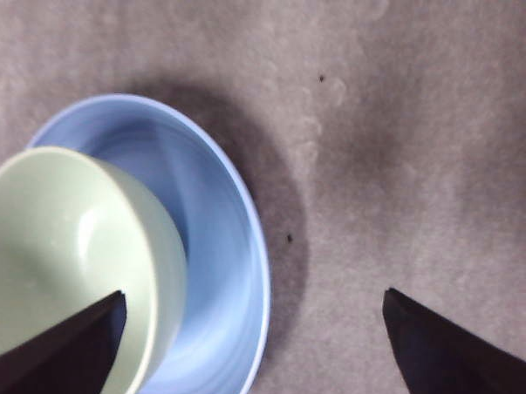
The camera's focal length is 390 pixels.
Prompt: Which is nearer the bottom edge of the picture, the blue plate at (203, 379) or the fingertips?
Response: The blue plate at (203, 379).

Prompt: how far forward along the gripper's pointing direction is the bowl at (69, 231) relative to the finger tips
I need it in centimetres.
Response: 12.2 centimetres.

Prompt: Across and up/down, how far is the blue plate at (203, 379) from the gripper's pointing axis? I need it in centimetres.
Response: Left 2.8 centimetres / down 9.5 centimetres.

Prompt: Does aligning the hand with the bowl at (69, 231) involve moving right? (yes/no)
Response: No.

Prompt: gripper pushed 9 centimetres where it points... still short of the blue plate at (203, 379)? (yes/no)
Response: No.

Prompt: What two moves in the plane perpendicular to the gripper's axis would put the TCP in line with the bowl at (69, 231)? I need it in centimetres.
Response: Left 11.6 centimetres / down 3.1 centimetres.

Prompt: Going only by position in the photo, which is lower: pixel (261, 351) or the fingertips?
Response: Pixel (261, 351).

